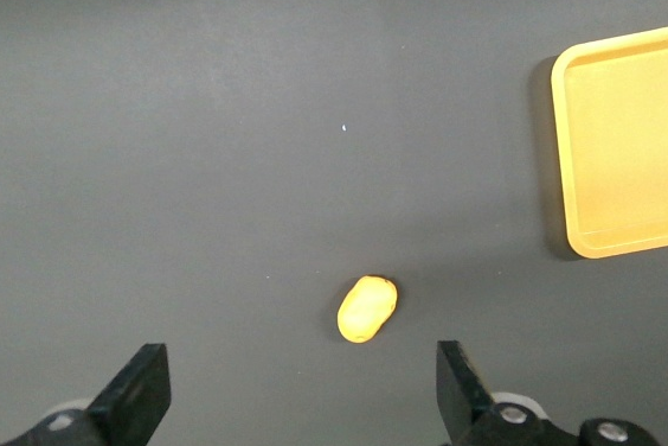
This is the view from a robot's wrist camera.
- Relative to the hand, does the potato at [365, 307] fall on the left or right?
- right
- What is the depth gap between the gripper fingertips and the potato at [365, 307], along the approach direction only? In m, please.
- roughly 0.41 metres
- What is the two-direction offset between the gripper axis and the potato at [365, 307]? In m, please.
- 0.05 metres to the right, 0.11 metres down
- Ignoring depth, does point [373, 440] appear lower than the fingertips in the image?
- yes
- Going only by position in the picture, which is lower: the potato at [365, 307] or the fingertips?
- the fingertips
